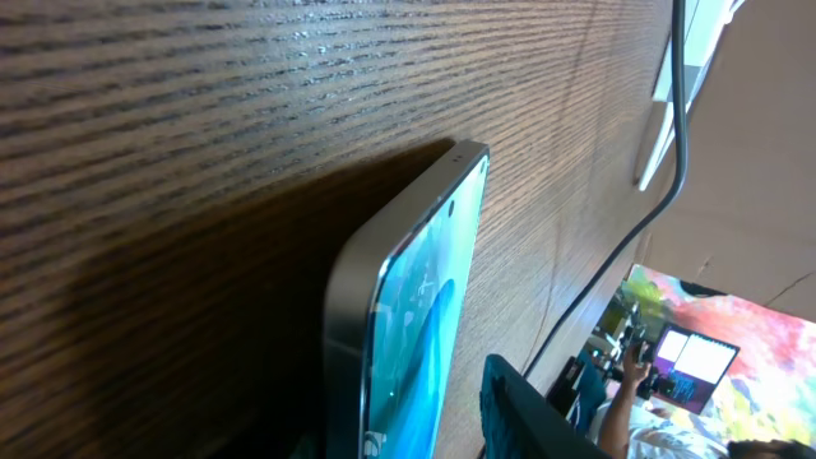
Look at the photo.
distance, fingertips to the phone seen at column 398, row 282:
43 mm.
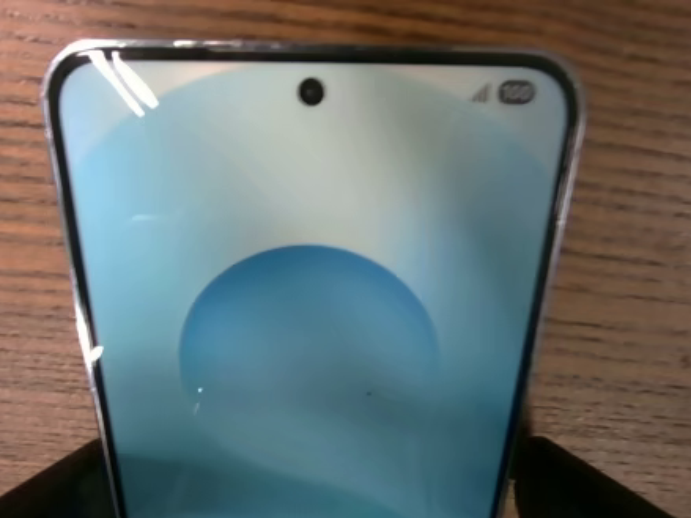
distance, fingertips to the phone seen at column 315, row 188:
52 mm.
